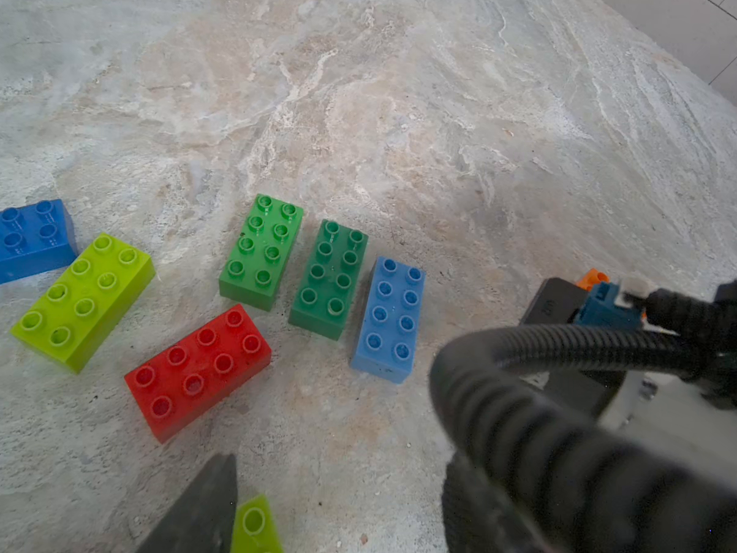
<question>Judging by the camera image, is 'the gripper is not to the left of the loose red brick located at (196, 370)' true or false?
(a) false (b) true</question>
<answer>b</answer>
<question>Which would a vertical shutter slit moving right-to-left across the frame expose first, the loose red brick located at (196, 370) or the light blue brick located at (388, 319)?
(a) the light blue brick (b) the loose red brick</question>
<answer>a</answer>
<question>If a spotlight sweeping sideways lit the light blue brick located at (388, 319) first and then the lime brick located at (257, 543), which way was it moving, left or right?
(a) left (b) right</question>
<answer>a</answer>
